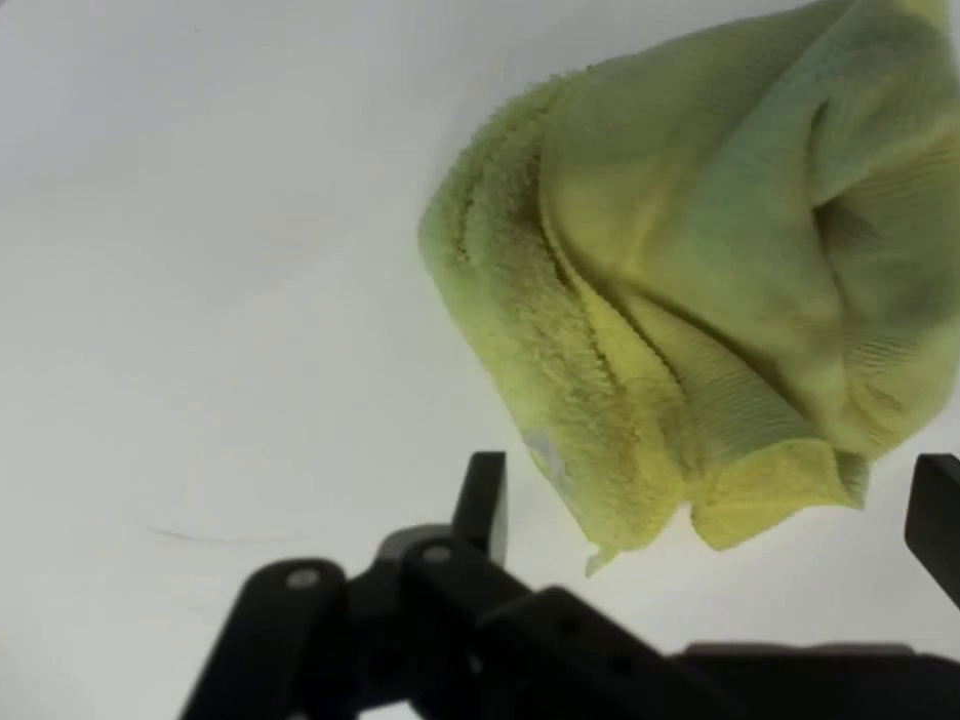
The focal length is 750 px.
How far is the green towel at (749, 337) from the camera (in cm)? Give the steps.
True span ≈ 13.0 cm
Endpoints: (657, 46), (803, 507)
Span in the image = √((803 − 657)² + (507 − 46)²) = 484 px
Depth = focal length × true span ÷ span in the image = 750 × 13.0 ÷ 484 = 20.1 cm
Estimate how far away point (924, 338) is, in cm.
19.3
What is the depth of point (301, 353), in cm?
26.5
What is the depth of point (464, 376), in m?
0.26
